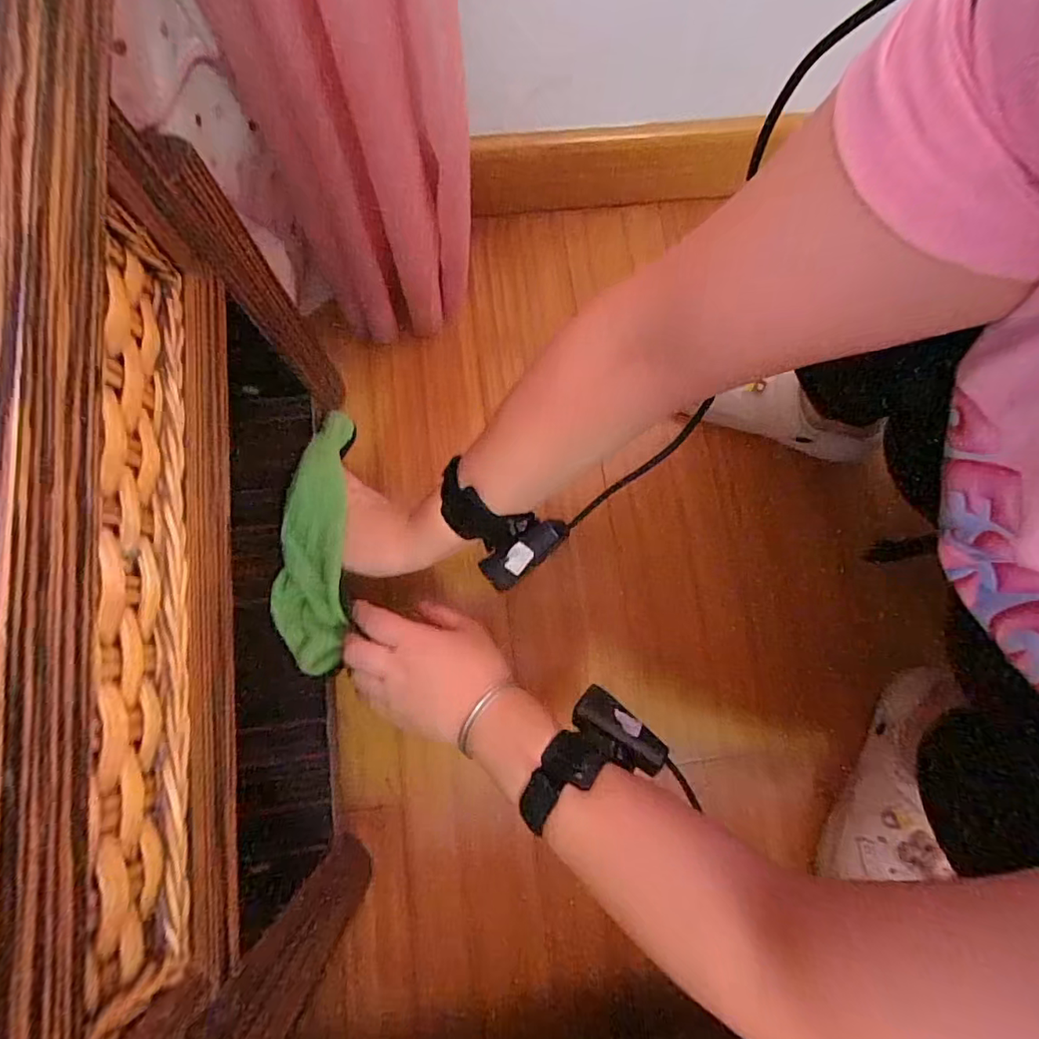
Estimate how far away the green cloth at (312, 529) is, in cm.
45.8
